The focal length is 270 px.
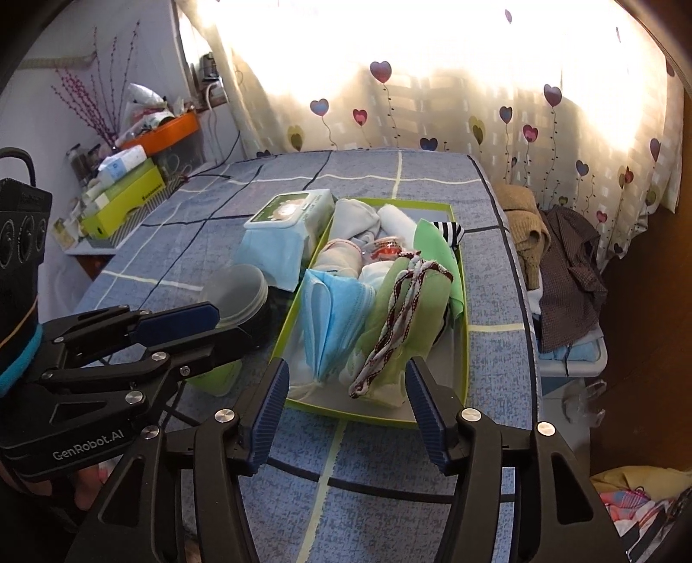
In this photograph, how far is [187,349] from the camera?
0.11 m

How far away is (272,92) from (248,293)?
628mm

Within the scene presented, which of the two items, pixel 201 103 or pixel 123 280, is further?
pixel 201 103

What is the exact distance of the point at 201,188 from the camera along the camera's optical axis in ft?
1.89

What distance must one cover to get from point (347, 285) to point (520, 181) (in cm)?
71.3

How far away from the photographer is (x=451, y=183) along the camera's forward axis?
16.71 inches

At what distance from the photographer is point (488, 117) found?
46.9 cm

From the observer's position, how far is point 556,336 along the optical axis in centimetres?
49.2

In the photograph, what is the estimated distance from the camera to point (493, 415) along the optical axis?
177 millimetres

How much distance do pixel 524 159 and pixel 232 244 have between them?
742 millimetres

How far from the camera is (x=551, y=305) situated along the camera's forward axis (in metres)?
0.51

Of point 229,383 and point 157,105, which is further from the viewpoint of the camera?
point 157,105

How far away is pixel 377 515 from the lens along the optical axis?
141 mm

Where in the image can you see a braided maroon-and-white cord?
[400,320]

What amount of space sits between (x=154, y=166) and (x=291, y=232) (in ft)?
2.39

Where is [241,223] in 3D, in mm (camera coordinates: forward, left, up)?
(413, 173, 119)

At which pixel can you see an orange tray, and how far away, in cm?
(169, 127), 56.1 cm

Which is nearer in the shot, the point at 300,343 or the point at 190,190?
the point at 300,343

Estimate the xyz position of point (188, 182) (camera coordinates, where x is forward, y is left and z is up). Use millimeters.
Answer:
(641, 466, 333)
